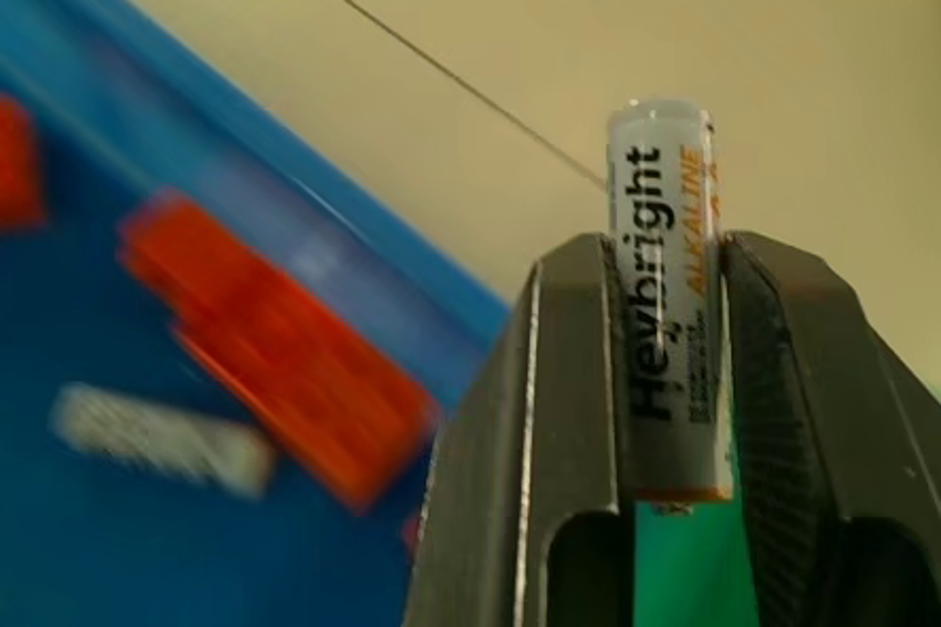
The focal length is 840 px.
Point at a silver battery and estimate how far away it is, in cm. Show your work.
Pixel: (666, 318)
Endpoints: (656, 103), (683, 504)
Size in the image = sqrt((683 - 656)^2 + (504 - 103)^2) = 402 px
Actual size: about 4.5 cm
Distance = focal length * actual size / size in the image = 840 * 4.5 / 402 = 9.4 cm
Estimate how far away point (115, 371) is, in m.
0.20
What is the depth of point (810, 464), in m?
0.06
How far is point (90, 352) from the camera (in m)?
0.20
